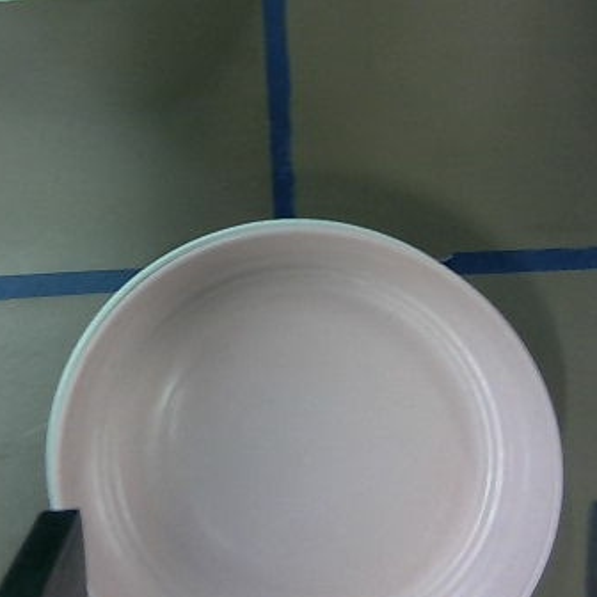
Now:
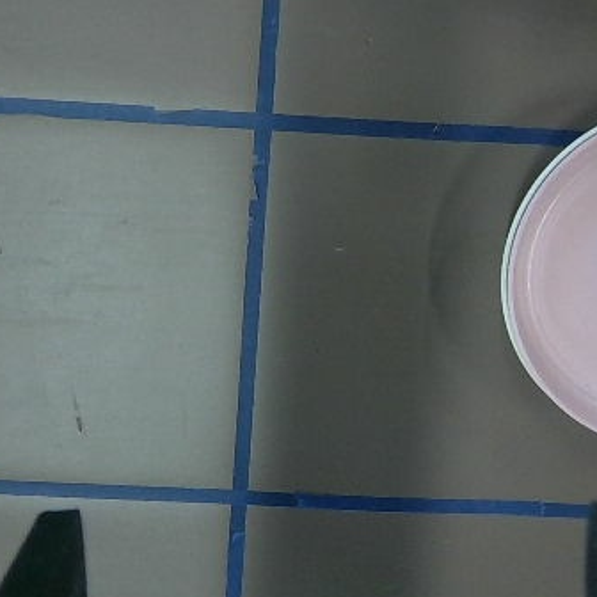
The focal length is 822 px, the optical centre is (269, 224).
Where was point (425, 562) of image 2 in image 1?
out of view
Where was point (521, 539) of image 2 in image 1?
out of view
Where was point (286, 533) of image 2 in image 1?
out of view
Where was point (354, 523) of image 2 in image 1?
out of view
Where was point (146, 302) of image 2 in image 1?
out of view
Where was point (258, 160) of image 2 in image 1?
out of view
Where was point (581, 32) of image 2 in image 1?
[135, 134]
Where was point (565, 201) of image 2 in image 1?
[147, 368]
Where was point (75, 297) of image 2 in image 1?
out of view
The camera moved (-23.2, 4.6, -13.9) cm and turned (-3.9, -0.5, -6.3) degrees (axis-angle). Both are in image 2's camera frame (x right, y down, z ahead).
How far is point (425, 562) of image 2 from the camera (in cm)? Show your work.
Match in image 1: out of view, so can't triangulate
Depth: about 54.4 cm
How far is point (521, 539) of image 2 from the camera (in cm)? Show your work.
Match in image 1: out of view, so can't triangulate
Depth: about 54.2 cm
